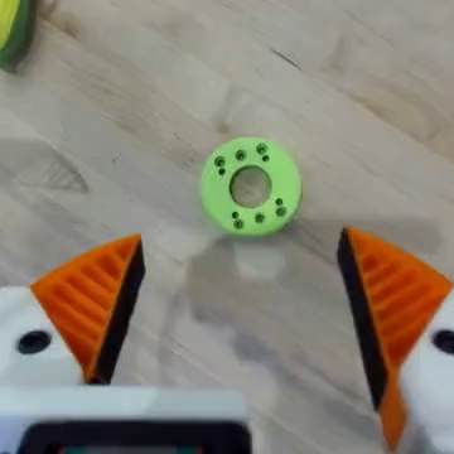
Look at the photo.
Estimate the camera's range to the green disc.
Roughly 16.7 inches
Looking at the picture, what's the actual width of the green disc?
Roughly 3.4 inches
